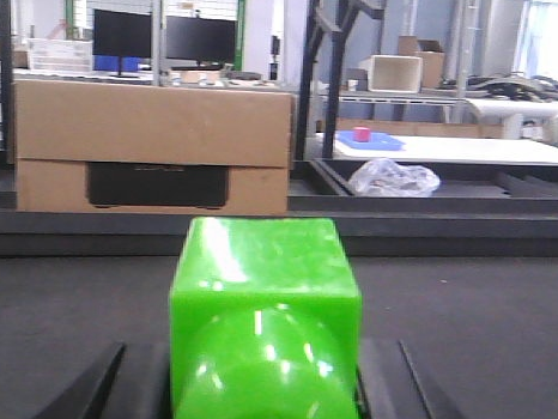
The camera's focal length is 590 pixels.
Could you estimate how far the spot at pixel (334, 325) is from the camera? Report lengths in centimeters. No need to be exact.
About 10cm.
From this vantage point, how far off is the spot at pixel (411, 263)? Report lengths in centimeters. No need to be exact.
About 104cm.
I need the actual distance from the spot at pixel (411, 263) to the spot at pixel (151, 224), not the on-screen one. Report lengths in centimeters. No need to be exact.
About 45cm.
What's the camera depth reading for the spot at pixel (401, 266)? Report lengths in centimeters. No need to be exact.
About 102cm.
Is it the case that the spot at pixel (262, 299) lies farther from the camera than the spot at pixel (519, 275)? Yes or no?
No.
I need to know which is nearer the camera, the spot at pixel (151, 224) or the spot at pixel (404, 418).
The spot at pixel (404, 418).
